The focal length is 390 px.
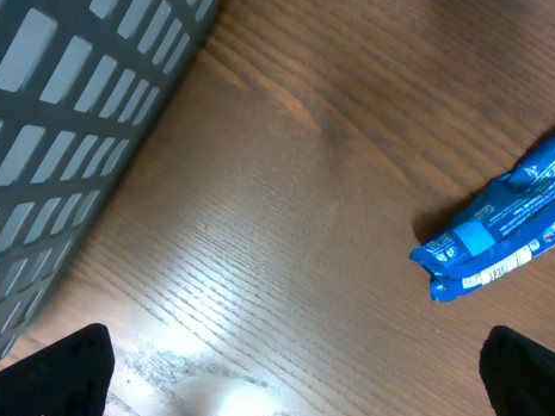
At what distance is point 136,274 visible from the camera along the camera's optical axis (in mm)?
295

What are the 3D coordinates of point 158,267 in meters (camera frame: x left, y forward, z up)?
(0.089, 0.294, -0.045)

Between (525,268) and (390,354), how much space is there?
0.386 ft

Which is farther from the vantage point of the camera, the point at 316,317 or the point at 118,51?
the point at 316,317

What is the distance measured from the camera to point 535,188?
0.826 ft

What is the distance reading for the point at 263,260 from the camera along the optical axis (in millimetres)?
288

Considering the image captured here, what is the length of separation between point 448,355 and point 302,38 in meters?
0.256

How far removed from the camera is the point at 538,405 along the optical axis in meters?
0.074

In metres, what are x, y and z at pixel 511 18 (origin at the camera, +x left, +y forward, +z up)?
(-0.165, 0.265, 0.134)

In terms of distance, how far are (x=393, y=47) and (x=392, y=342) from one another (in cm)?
21.6

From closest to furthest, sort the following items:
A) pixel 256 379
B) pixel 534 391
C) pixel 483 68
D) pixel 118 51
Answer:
pixel 534 391 < pixel 118 51 < pixel 483 68 < pixel 256 379

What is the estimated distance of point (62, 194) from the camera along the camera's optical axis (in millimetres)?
200

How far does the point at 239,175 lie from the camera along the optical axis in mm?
285

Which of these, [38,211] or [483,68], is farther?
[483,68]

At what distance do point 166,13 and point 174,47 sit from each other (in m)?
0.034

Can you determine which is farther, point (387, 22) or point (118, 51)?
point (387, 22)

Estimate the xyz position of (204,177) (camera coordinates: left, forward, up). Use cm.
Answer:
(5.3, 28.7, 2.3)

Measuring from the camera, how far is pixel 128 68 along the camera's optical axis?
0.185 m

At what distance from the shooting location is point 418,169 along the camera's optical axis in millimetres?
276

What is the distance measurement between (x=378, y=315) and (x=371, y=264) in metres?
0.039

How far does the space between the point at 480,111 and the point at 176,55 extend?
0.209 m

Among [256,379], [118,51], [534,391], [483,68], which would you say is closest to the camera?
[534,391]

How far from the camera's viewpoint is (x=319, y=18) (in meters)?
0.274
